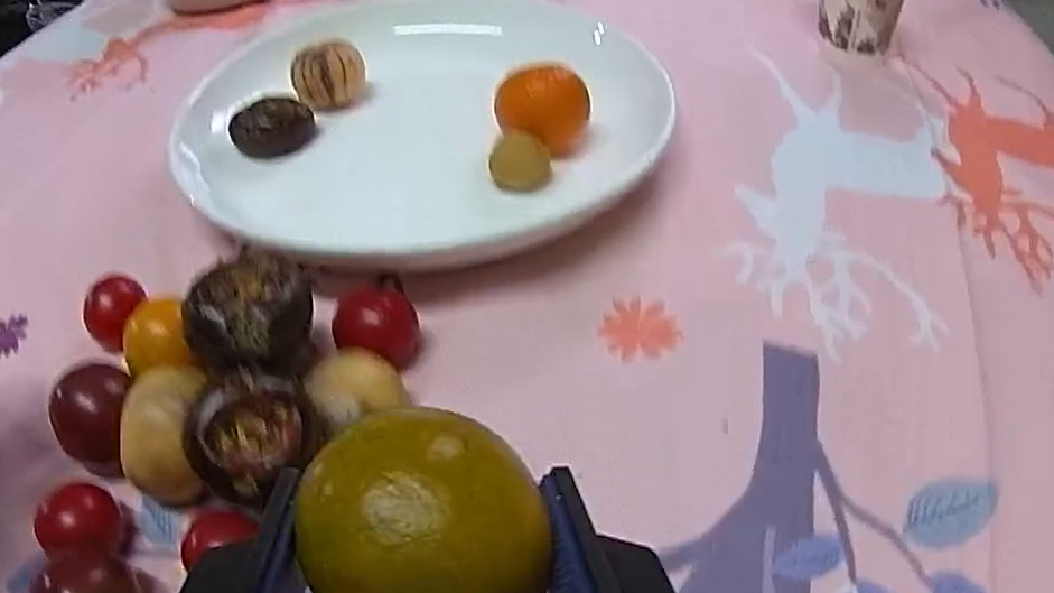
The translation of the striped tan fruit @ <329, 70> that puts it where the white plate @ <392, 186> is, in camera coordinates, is 36 millimetres to the right, 71 millimetres down and 28 millimetres back.
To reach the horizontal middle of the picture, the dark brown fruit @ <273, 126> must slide right.
